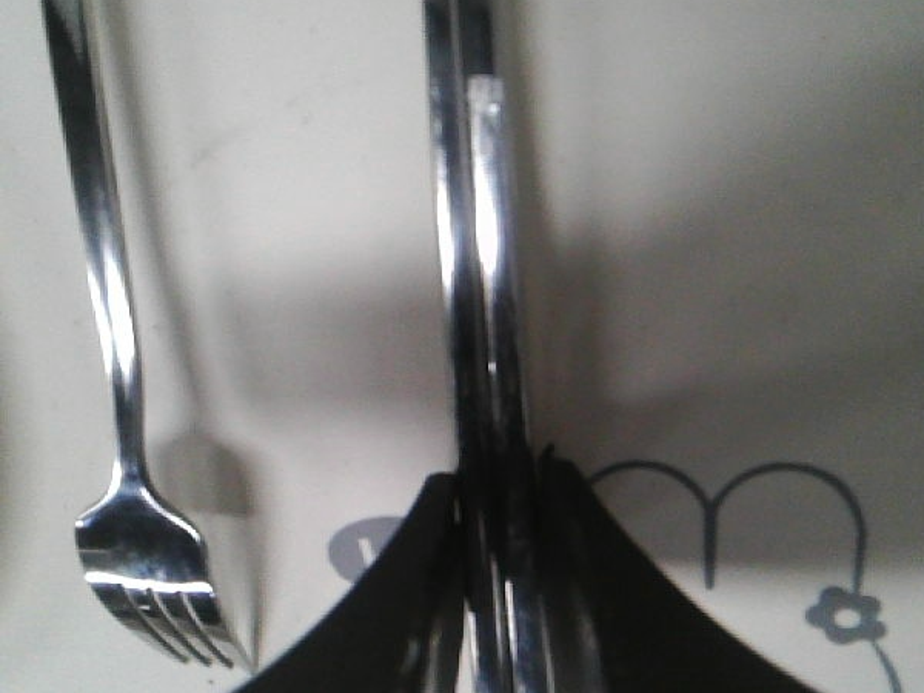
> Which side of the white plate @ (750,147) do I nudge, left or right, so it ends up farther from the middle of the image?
left
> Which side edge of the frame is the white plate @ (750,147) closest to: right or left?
right
